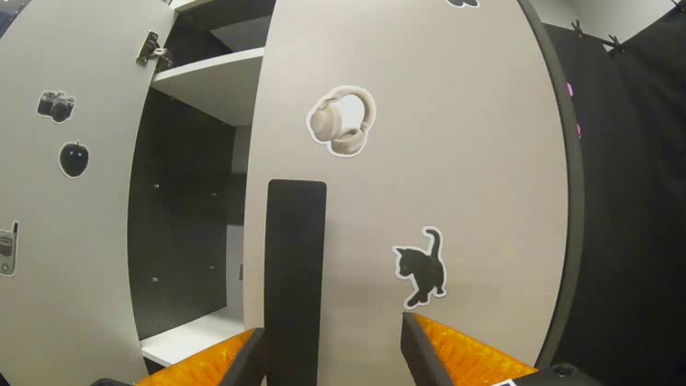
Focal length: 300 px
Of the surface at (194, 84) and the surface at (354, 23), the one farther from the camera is the surface at (194, 84).
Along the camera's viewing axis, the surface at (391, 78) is 0.210 m out.
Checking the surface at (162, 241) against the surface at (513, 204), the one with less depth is the surface at (513, 204).
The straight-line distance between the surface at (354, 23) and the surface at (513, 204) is 0.213 m.
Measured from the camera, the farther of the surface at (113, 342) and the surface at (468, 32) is the surface at (113, 342).
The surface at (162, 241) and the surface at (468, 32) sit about 0.505 m from each other.
